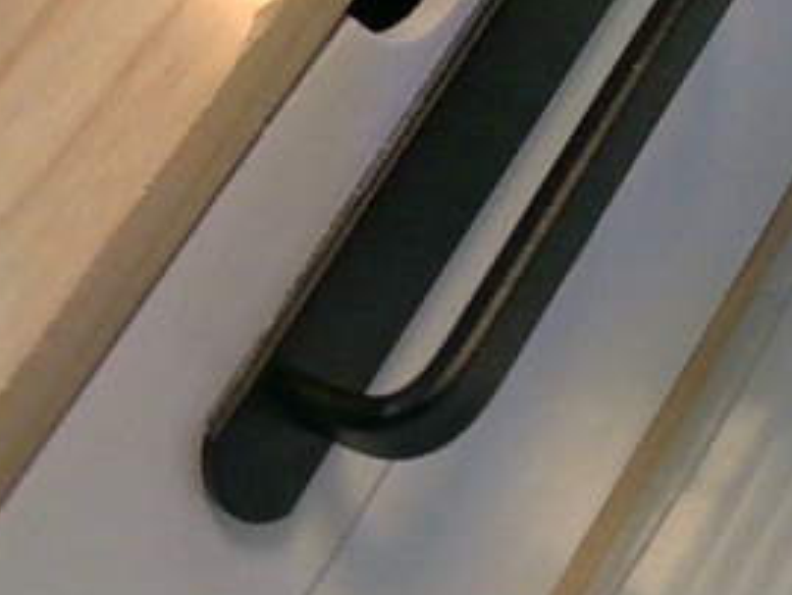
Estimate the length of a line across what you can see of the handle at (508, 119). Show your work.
Actual size ≈ 3.8 cm
Endpoints: (445, 77), (614, 190)
Apparent size = √((614 - 445)² + (190 - 77)²) = 203 px
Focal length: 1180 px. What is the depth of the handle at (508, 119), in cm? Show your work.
Depth = focal length · actual size / apparent size = 1180 · 3.8 / 203 = 22.1 cm
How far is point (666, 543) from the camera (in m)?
0.341
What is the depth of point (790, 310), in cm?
35.8
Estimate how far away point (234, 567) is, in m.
0.216
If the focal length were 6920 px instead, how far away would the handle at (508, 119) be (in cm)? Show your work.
Depth = focal length · actual size / apparent size = 6920 · 3.8 / 203 = 129.5 cm
